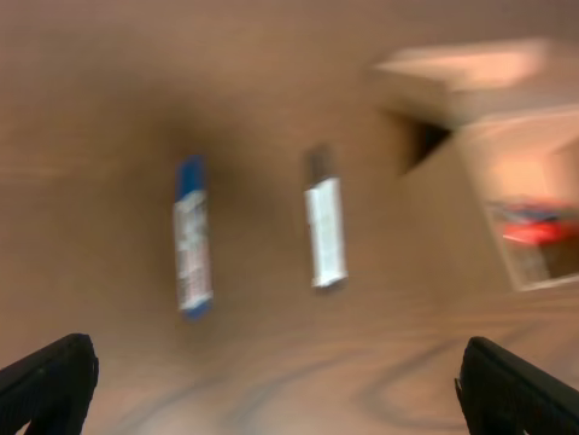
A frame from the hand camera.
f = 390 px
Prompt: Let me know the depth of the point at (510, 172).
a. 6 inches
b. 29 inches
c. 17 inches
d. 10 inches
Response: c

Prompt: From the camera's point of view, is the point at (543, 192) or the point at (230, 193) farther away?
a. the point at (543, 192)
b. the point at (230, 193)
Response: a

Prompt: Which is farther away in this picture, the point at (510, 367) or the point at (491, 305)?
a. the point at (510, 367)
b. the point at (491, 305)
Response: b

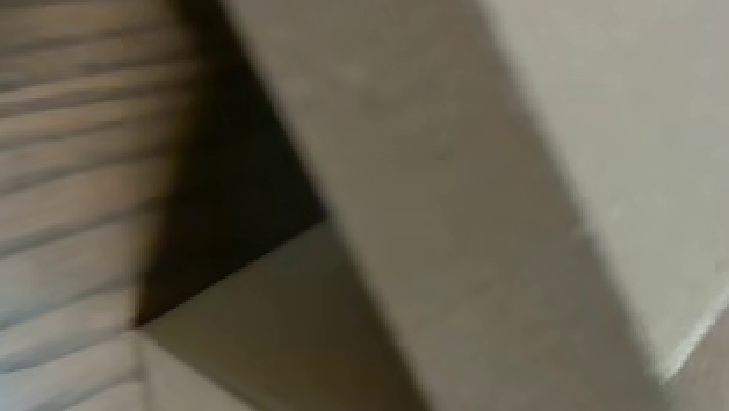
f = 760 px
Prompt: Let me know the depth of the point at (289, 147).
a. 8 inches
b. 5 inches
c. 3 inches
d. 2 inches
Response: a

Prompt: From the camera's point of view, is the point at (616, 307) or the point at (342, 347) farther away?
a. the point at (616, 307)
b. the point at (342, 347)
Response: b

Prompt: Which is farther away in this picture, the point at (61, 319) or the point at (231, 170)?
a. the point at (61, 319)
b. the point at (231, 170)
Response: b

